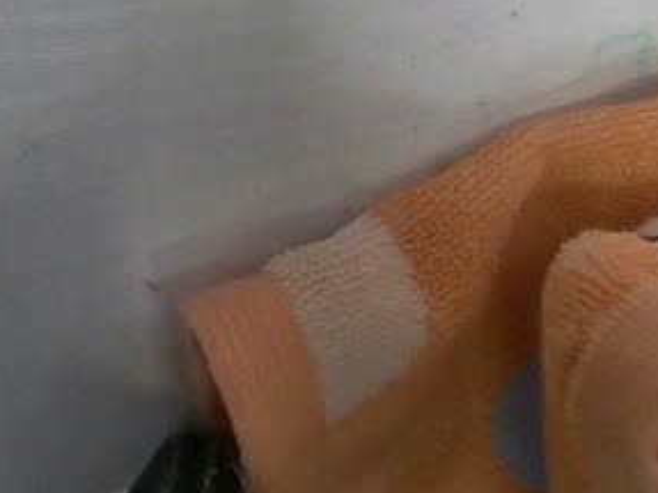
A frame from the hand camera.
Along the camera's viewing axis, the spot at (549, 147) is 0.142 m out.
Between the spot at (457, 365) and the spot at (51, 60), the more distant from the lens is the spot at (457, 365).
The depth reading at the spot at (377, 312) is 0.128 m.
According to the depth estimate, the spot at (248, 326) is 0.120 m from the camera.
